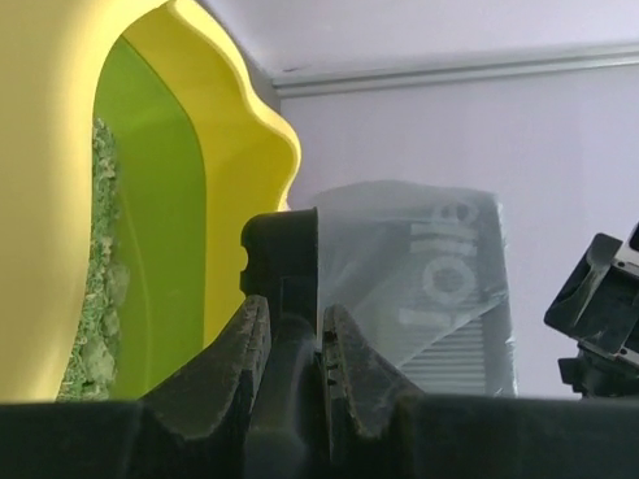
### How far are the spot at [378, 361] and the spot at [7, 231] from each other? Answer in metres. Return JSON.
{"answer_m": 0.108}

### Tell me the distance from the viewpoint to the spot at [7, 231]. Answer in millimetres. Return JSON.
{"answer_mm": 146}

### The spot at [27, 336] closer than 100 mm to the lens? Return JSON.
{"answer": false}

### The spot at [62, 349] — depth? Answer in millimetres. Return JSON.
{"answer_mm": 148}

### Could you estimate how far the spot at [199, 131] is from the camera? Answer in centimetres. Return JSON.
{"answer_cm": 38.9}

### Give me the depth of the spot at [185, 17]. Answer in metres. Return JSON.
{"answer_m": 0.235}

